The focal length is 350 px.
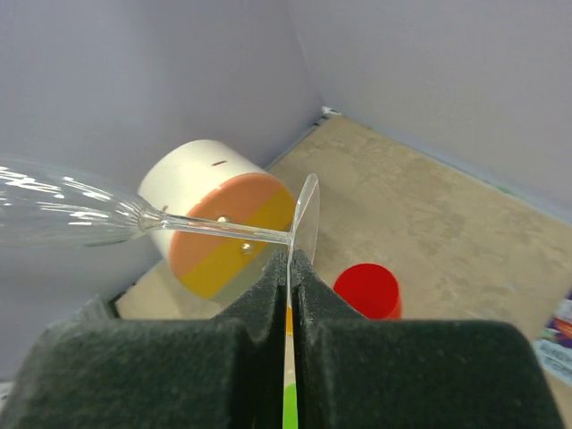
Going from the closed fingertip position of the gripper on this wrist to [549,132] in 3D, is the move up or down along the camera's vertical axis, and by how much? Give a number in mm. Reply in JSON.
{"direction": "up", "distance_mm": 136}

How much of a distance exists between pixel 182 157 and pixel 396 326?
0.593 metres

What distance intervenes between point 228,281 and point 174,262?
114 millimetres

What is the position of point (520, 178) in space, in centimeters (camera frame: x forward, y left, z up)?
(58.0, -38.2, 6.8)

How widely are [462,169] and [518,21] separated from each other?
0.297 m

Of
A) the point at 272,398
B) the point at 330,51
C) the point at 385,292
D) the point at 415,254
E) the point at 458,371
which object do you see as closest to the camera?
the point at 458,371

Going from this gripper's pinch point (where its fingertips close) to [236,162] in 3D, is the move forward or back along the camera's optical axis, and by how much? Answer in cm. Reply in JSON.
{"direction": "forward", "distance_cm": 40.9}

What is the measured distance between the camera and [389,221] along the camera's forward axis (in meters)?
0.667

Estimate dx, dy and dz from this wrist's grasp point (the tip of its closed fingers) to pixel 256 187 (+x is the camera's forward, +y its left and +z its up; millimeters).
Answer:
(386, 54, 65)

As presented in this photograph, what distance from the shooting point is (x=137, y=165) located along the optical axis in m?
0.724

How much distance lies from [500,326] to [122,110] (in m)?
0.739

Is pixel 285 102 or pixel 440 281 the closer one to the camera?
pixel 440 281

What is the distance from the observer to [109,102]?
0.635 m

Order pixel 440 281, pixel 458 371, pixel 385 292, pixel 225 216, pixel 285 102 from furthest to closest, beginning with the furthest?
pixel 285 102
pixel 440 281
pixel 225 216
pixel 385 292
pixel 458 371

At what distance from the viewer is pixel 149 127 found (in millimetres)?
701

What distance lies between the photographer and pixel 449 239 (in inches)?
23.79

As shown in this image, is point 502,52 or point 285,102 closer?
point 502,52

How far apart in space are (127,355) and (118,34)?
0.707m

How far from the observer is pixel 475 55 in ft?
1.606

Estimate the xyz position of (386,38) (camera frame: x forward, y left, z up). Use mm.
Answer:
(599, -163, 310)

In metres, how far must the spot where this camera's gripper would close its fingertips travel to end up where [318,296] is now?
0.055

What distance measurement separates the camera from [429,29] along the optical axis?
519 millimetres

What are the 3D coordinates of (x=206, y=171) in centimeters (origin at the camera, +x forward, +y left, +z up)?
(53.8, 13.1, 7.4)

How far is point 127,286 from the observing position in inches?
33.80

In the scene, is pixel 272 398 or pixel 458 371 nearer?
pixel 458 371

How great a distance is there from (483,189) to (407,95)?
0.733ft

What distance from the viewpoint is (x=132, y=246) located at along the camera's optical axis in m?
0.812
